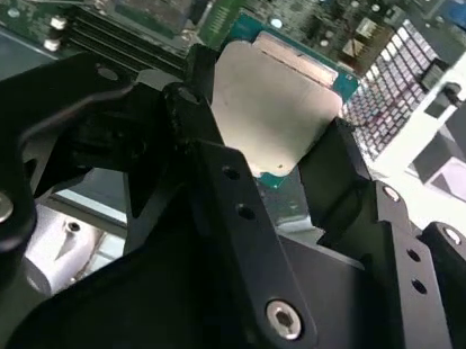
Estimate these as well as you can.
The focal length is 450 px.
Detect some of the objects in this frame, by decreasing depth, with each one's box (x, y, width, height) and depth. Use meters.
1. silver metal cylinder: [25, 206, 76, 90], 0.448 m
2. black memory slot: [70, 11, 115, 67], 0.363 m

